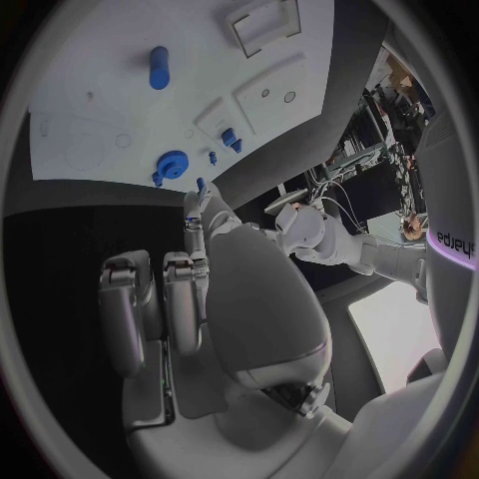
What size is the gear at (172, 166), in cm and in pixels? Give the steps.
True span: about 4.6 cm
Edges: (172, 151), (172, 179)
Apparent span = 179 - 151 = 28 px
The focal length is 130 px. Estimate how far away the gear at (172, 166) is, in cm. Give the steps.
Distance from the camera = focal length * true span / apparent span = 130 * 4.6 / 28 = 21.4 cm
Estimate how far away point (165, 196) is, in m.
0.328
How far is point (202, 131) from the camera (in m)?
0.189
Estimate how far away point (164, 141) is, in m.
0.170
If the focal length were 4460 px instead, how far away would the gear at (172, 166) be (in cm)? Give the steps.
Distance from the camera = focal length * true span / apparent span = 4460 * 4.6 / 28 = 732.7 cm
